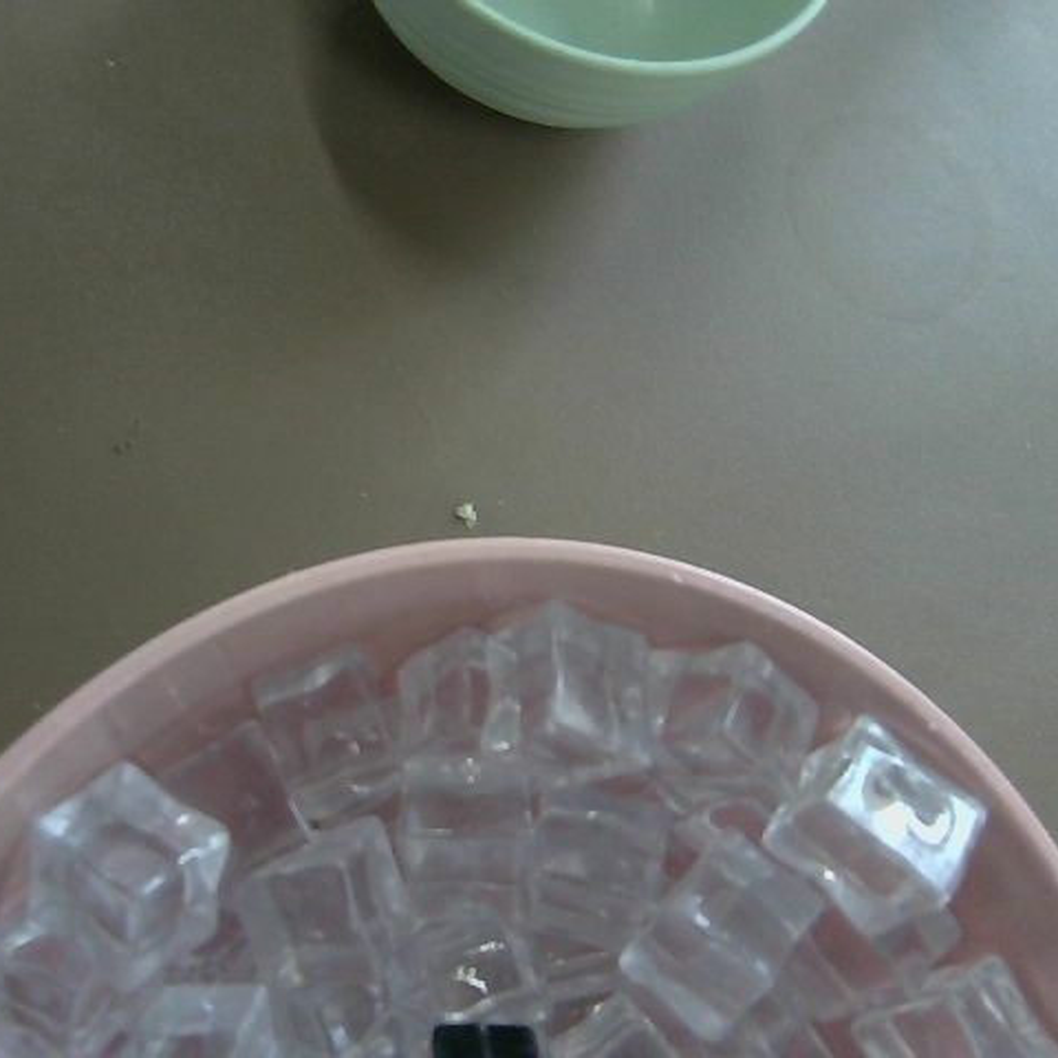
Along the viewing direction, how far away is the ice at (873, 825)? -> The ice at (873, 825) sits about 16.0 cm away.
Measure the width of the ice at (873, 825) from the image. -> I'd estimate 2.8 cm.
